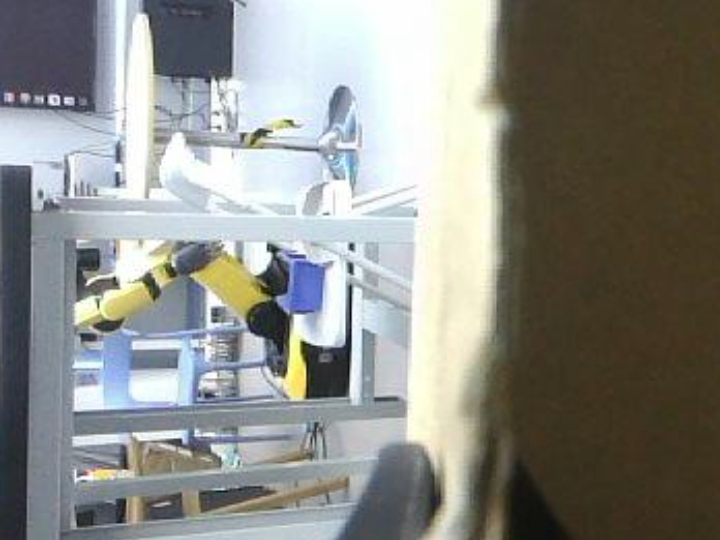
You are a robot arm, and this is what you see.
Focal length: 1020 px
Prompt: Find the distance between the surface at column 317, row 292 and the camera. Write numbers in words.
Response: Two hundred sixty-six centimetres

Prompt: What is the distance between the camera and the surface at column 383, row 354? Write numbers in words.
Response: Three hundred twenty centimetres

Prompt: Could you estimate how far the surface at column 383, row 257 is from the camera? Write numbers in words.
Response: Two hundred sixty-three centimetres

